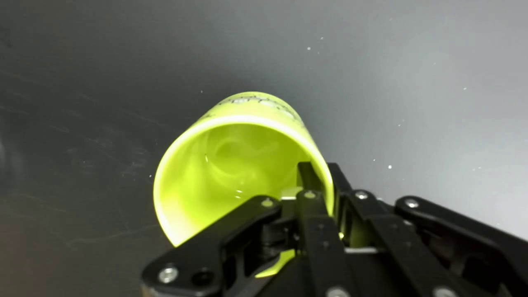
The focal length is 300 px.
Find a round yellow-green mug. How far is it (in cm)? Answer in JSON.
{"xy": [229, 161], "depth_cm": 23.8}
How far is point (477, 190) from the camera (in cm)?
25.9
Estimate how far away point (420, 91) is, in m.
0.25
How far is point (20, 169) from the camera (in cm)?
27.6
